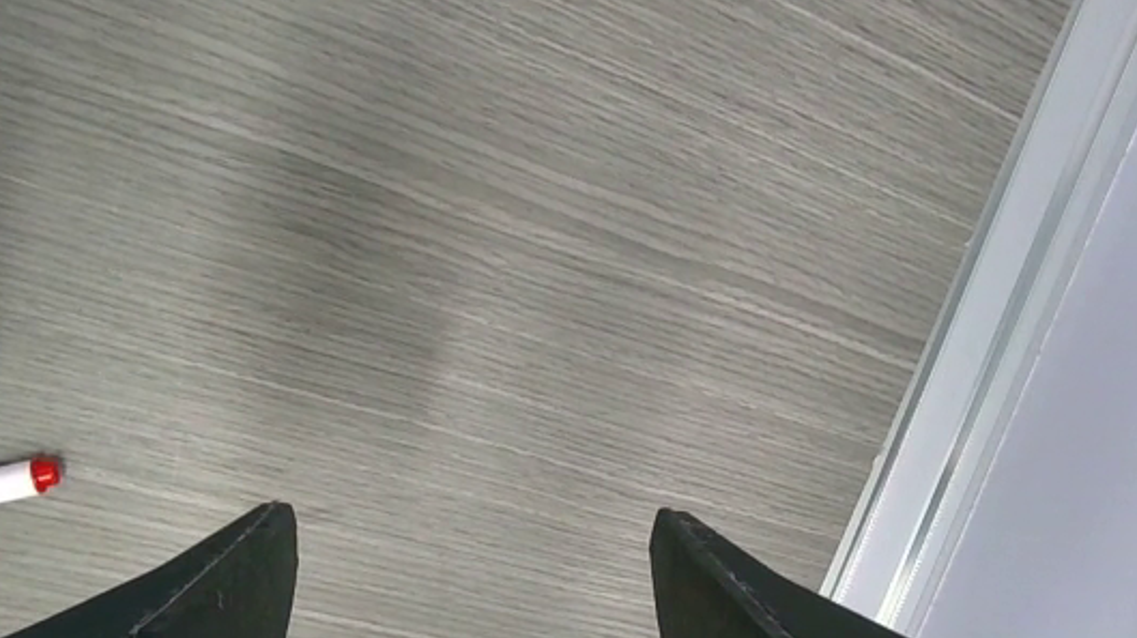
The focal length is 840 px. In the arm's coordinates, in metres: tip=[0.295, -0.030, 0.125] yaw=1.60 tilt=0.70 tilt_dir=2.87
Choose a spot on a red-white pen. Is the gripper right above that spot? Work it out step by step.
Red-white pen: pixel (26, 477)
Going straight down, the gripper lands at: (388, 405)
Error right in the image ≈ -0.099 m
Error up in the image ≈ -0.015 m
Image right, in the arm's axes = (cos(yaw), sin(yaw)) = (cos(1.60), sin(1.60)) = (-0.029, 1.000)
Image up, in the arm's axes = (-sin(yaw), cos(yaw)) = (-1.000, -0.029)
Move = error right × image right + error up × image up = -0.099 × (-0.029, 1.000) + (-0.015) × (-1.000, -0.029) = (0.018, -0.099) m
Target = tip + move = (0.295, -0.030) + (0.018, -0.099) = (0.313, -0.129) m
Length of the move = √(0.018² + (-0.099)²) = 0.101 m
Lined up (within 0.02 m)? 0.101 ≥ 0.02, so no
